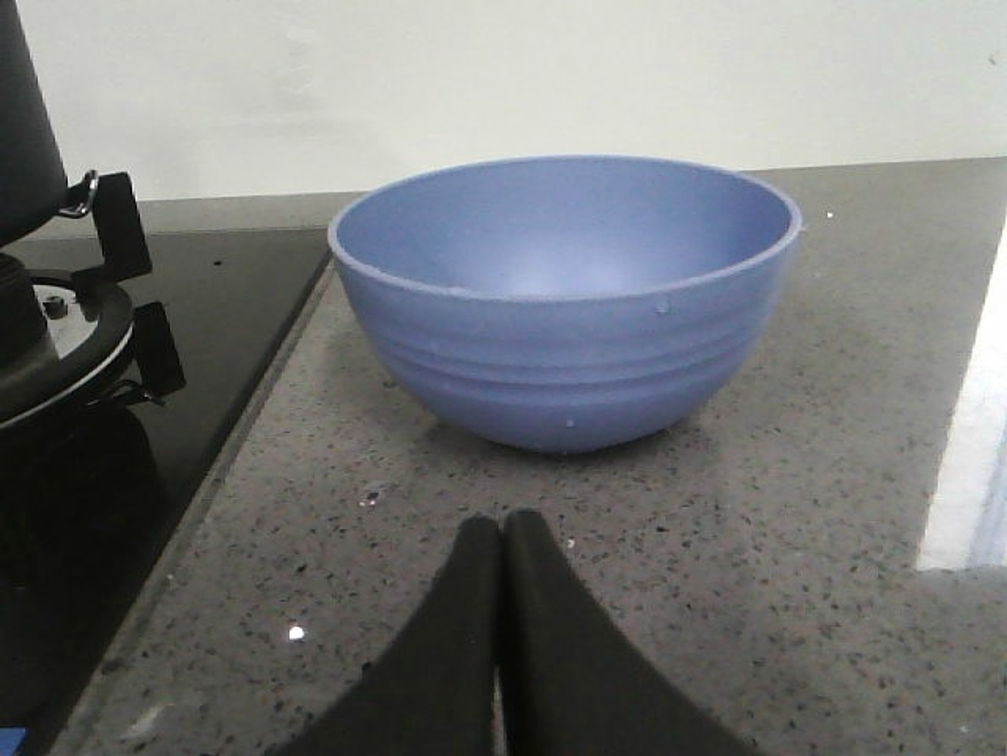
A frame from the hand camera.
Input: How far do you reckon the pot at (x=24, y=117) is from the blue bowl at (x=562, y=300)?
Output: 22.5 centimeters
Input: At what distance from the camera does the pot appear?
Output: 28.3 centimeters
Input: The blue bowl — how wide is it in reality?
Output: 12.0 centimeters
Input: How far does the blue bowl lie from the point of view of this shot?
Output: 18.6 centimeters
